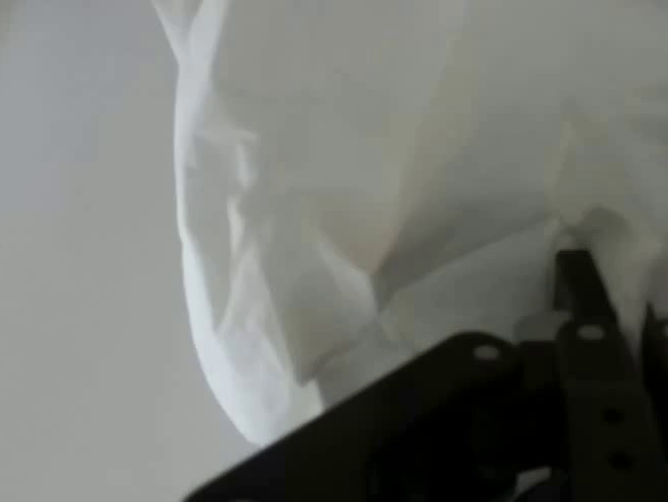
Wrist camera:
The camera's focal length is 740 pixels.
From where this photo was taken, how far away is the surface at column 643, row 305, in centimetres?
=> approx. 13 centimetres
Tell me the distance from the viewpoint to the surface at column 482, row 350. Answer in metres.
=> approx. 0.12 metres
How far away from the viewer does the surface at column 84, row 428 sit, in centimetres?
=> approx. 27 centimetres
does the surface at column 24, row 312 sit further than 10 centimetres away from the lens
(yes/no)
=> yes
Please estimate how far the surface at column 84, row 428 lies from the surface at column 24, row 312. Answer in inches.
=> approx. 2 inches
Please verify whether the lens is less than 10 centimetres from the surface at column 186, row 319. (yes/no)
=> no
